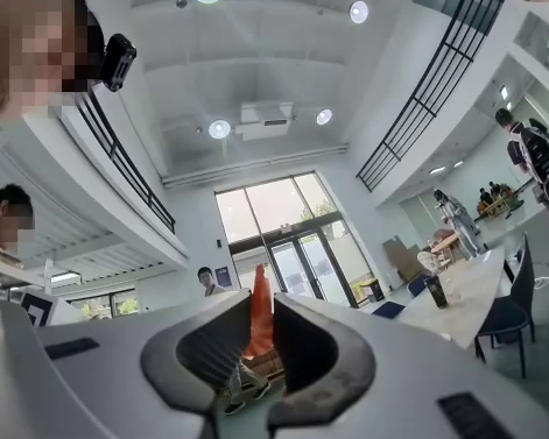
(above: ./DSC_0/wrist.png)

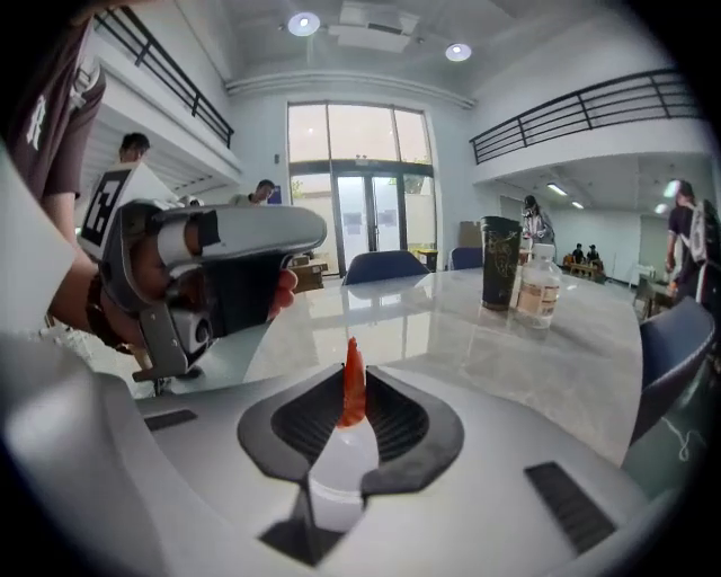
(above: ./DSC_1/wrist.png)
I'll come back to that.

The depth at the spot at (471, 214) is 13.0 ft.
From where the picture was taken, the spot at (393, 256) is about 2.2 ft away.
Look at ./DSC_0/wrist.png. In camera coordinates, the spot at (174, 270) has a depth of 12.0 ft.
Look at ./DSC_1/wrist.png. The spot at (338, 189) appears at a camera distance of 11.5 ft.
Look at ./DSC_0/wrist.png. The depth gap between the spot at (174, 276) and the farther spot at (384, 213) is 5.6 ft.
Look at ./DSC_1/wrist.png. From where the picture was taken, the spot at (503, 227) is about 0.8 ft away.
